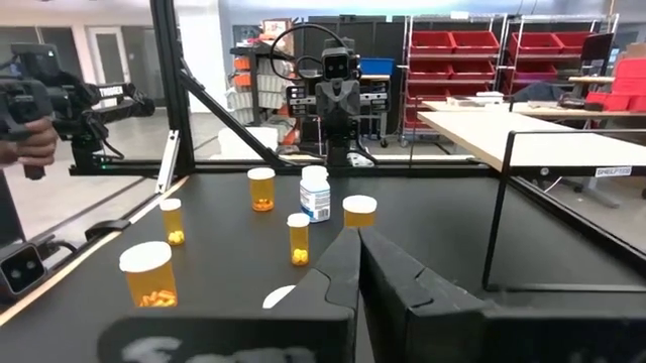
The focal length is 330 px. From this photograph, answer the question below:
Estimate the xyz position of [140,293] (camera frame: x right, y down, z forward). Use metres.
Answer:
(-0.180, 0.109, 0.317)

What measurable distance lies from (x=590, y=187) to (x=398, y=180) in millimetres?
3088

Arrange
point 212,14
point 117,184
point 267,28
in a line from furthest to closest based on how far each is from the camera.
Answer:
point 212,14
point 267,28
point 117,184

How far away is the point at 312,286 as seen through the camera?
2.55 inches

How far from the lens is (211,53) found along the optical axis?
4.836 m

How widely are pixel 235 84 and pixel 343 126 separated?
88.24 inches

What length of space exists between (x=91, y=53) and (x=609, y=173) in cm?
572.6

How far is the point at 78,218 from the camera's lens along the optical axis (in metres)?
2.389

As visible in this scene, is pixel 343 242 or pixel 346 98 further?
pixel 346 98

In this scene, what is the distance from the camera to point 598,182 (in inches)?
122.10

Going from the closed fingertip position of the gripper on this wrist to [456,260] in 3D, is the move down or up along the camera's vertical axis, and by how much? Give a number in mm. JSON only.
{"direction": "down", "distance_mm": 85}

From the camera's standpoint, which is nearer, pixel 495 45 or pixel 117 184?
pixel 117 184

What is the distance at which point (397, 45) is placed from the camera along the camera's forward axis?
4.340 meters

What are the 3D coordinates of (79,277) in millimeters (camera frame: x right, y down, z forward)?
(-300, 116, 394)

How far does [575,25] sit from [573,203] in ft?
10.209

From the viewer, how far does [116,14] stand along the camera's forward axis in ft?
14.553

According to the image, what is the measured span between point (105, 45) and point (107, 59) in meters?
0.187

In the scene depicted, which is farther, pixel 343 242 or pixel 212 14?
pixel 212 14

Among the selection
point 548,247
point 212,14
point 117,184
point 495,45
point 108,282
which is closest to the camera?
point 108,282

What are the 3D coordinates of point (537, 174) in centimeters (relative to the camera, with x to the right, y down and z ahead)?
(21.2, -0.8, 32.3)

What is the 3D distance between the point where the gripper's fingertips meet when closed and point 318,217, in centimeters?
42.3

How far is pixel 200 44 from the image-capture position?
480.9cm

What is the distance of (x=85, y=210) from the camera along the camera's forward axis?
2407mm

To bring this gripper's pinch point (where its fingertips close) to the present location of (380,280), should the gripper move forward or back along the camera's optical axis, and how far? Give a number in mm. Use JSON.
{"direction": "back", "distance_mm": 33}

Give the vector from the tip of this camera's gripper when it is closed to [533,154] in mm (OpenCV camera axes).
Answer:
(203, -47, 221)

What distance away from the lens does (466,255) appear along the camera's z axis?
0.440 meters

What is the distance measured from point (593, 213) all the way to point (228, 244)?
3.004 m
